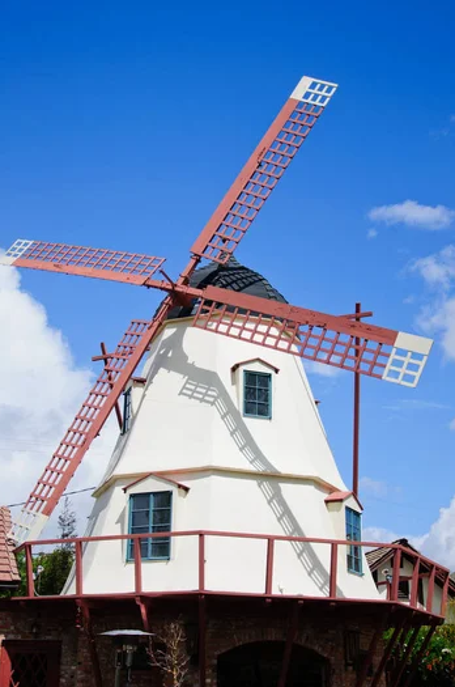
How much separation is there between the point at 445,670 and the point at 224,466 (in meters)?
6.93

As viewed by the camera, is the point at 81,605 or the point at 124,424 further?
the point at 124,424

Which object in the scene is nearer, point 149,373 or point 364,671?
point 364,671

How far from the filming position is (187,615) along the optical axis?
15131 mm

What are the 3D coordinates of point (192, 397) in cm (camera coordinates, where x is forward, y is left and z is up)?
(1758, 71, -110)

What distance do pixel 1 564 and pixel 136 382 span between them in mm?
4895

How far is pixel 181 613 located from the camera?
15.0 m

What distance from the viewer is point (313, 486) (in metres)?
17.1

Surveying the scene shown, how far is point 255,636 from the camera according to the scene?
15160mm

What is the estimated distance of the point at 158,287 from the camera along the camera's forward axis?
1825cm

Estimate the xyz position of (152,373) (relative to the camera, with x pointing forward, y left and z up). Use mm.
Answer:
(18602, 1639, -656)

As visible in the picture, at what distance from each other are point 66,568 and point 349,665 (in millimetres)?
12069

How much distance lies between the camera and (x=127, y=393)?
1889 centimetres

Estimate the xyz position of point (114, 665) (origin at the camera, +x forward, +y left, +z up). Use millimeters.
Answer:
(15634, 2086, -5933)

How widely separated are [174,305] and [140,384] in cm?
186

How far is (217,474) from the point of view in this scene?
16.3 meters

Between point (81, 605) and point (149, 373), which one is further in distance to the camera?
point (149, 373)

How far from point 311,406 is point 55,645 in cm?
724

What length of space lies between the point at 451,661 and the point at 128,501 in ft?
26.3

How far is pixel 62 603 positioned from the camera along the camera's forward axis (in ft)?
51.2

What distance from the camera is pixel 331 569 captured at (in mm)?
14576
